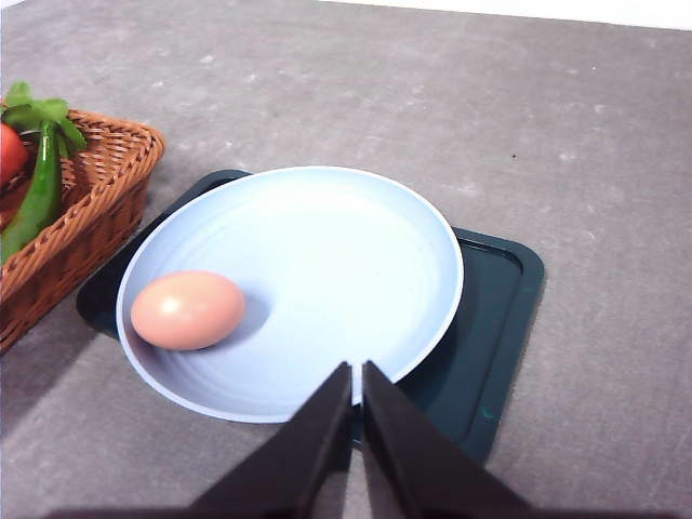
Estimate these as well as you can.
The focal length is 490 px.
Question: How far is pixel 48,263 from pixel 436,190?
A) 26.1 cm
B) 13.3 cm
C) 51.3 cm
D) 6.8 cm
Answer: A

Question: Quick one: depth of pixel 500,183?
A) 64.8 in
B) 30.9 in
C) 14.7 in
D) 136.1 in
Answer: C

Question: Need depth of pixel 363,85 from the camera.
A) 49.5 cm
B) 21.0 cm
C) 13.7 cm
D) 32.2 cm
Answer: A

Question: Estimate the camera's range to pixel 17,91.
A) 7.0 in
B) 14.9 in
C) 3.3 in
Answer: B

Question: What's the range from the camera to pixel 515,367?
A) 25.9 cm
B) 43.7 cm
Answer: A

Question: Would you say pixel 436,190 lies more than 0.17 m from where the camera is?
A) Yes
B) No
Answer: A

